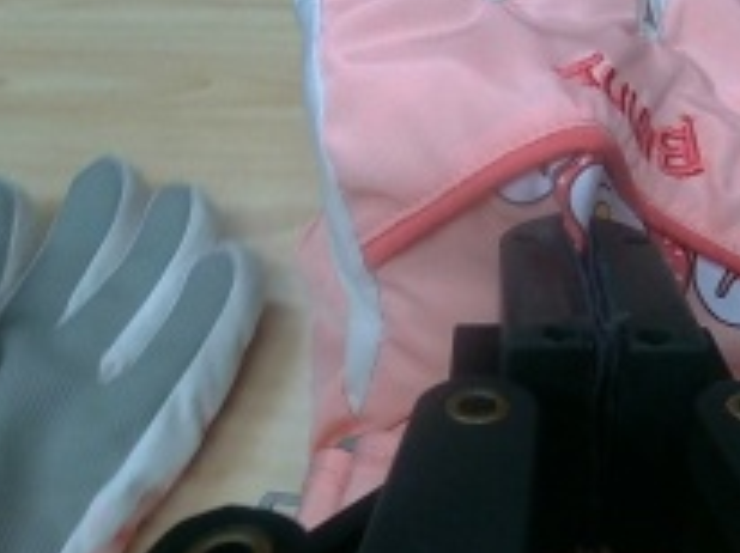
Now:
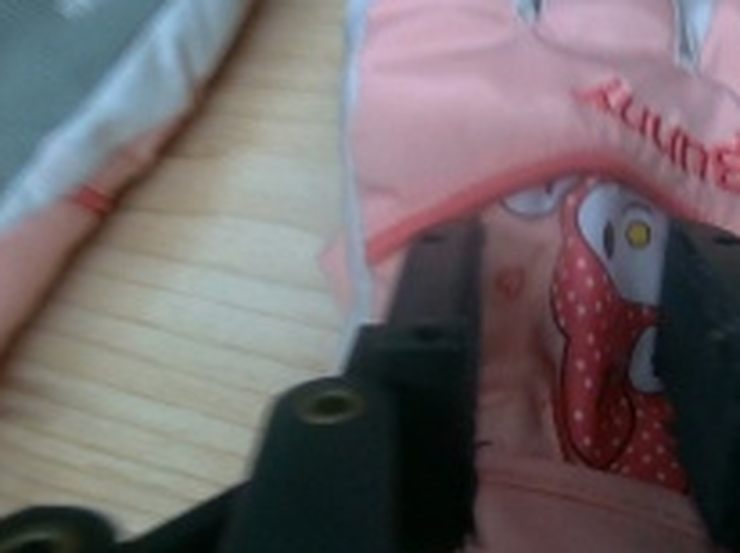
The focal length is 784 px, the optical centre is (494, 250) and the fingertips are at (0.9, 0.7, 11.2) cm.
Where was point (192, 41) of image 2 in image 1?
[204, 394]
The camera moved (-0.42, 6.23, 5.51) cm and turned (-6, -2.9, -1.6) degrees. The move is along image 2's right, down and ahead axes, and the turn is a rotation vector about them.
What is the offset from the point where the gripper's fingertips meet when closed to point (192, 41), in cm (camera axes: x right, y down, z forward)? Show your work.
In image 1: (204, 394)
Lens distortion: small
Without the rotation = (204, 394) rotated by (6, 2.9, 1.6) degrees = (249, 301)
Disparity in y = 301 - 41 = 260 px
Pixels from centre = 301 - 250 = 51 px
Depth = (focal length * move down - pixels from centre * move ahead) / disparity = (784 * 6.23 - 51 * 5.51) / 260 = (4884.32 - 281.01) / 260 = 4603.31 / 260 = 17.7 cm
Right of the camera = (x - centre x) * depth / focal length = (192 - 494) * 17.7 / 784 = -6.8 cm
Down from the camera = (y - centre y) * depth / focal length = (41 - 250) * 17.7 / 784 = -4.7 cm
From the fingertips = (right, down, depth) - fingertips = (-6.8, -4.7, 17.7) - (0.9, 0.7, 11.2) = (-7.7, -5.4, 6.5) cm
Between the fingers? no
